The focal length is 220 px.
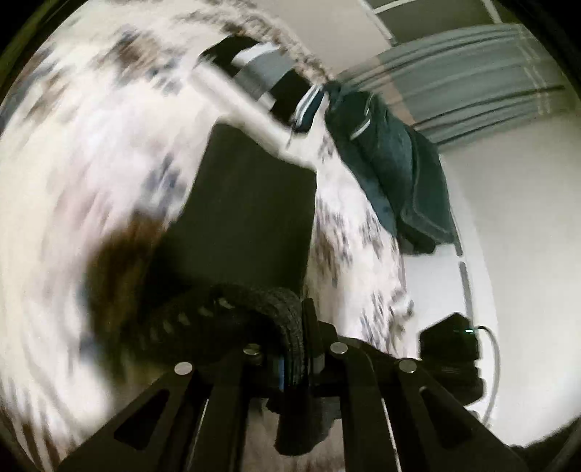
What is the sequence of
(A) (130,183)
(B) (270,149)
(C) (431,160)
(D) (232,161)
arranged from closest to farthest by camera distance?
1. (A) (130,183)
2. (D) (232,161)
3. (B) (270,149)
4. (C) (431,160)

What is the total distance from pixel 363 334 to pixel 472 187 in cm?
133.1

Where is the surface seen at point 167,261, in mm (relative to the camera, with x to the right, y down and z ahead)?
(-138, 17, 220)

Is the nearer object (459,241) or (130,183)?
(130,183)

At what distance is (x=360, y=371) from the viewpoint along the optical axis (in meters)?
0.063

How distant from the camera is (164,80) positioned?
0.247 m

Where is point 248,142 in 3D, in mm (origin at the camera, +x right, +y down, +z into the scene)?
(-76, -187, 365)

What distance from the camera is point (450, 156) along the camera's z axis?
1.324 m

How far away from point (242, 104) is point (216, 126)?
81 mm

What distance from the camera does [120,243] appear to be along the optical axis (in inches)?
7.18

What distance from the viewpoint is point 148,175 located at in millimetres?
221

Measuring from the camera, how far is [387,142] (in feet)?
2.349

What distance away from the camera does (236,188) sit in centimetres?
31.4

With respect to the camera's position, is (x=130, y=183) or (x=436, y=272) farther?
(x=436, y=272)

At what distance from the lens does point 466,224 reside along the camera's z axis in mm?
1017

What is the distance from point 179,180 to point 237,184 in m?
0.090

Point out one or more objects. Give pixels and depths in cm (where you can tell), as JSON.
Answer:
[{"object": "teal garment", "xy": [396, 171], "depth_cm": 76.0}, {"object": "patterned bedspread", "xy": [91, 153]}, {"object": "dark knit garment", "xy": [247, 218], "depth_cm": 31.0}]

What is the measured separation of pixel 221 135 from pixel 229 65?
16.4cm
